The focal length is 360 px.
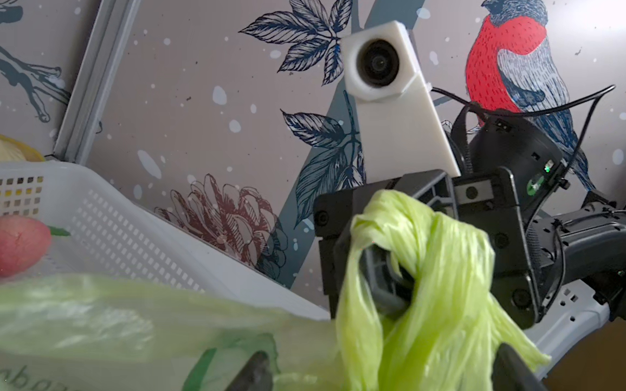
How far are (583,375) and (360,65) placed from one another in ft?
2.986

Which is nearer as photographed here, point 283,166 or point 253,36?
point 253,36

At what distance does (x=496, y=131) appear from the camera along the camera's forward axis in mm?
235

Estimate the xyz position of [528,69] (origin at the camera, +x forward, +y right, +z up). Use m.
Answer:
(0.590, 0.391, 0.215)

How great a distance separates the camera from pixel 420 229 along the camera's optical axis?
110 millimetres

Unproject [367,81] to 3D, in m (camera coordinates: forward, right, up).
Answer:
(0.178, 0.028, 0.054)

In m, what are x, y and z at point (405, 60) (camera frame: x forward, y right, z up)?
(0.168, 0.045, 0.062)

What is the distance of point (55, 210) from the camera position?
1.888ft

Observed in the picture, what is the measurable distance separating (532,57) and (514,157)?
49.3 cm

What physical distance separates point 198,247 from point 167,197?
16.3cm

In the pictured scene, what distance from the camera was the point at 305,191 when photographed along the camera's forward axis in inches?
29.76

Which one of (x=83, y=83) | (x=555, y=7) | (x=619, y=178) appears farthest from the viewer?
(x=83, y=83)

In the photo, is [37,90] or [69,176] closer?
[69,176]

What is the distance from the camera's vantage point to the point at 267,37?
2.247 feet

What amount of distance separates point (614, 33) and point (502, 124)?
21.49 inches

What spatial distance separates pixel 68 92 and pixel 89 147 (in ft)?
0.348

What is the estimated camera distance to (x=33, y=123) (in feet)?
2.501

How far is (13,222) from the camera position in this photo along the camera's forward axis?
1.638ft

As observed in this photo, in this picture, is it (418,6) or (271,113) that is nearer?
(418,6)

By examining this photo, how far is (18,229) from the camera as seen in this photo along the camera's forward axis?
49.7 centimetres

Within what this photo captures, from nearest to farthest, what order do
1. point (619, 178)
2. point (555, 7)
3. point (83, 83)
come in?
point (555, 7) → point (619, 178) → point (83, 83)

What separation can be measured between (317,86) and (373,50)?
532 millimetres

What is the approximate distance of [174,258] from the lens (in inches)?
20.35
